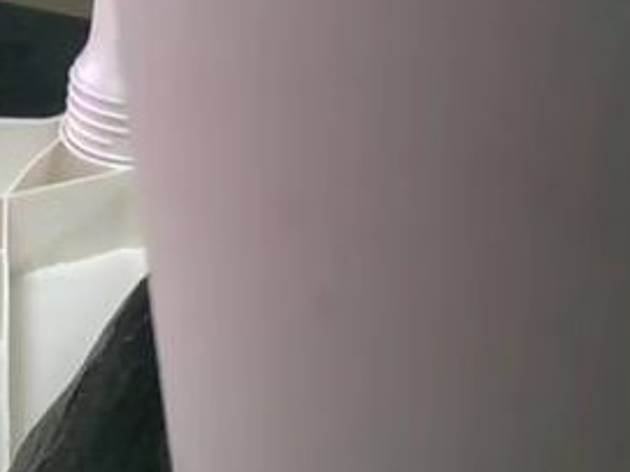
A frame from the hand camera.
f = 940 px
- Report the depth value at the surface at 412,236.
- roughly 0.053m
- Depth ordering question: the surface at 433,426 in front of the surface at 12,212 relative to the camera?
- yes
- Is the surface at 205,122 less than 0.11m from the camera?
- yes
